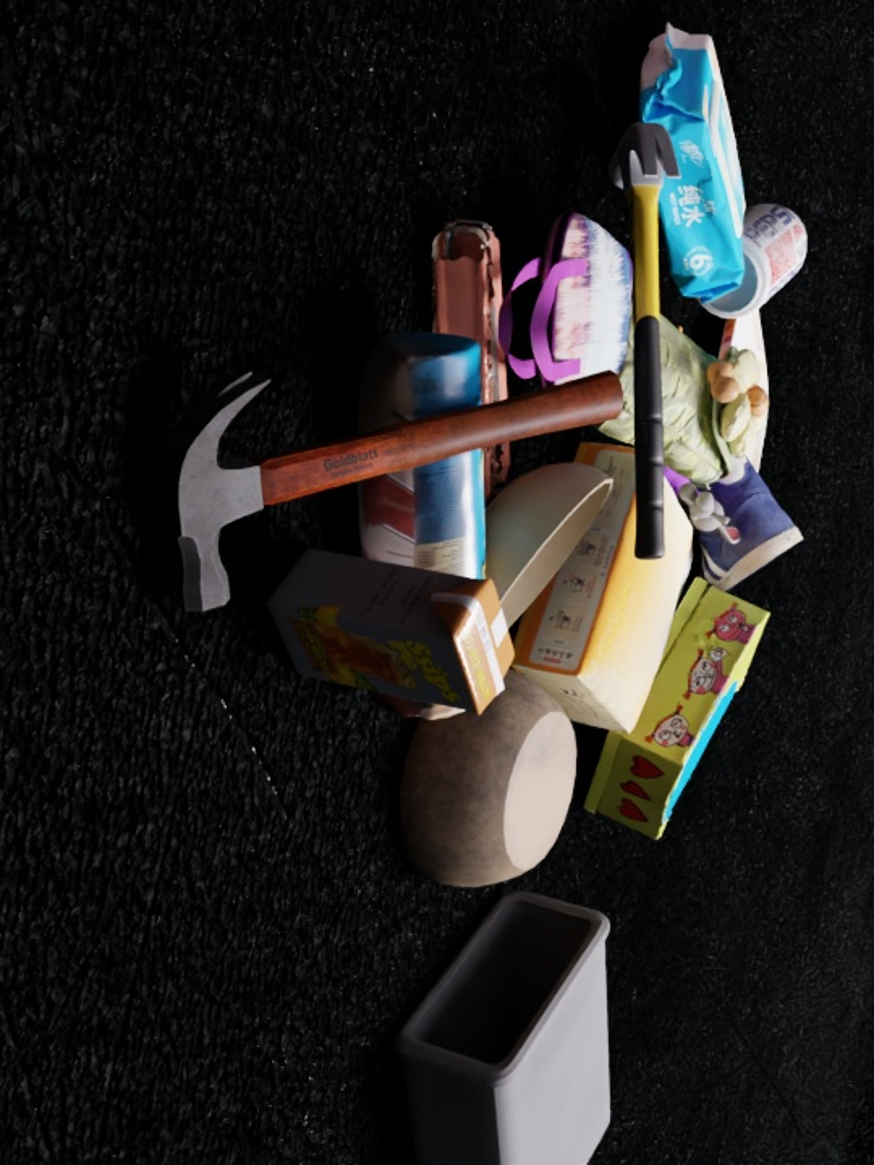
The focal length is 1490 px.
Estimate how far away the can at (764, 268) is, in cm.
138.3
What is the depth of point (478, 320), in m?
0.93
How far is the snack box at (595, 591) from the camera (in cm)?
120.5
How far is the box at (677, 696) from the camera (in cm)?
135.5
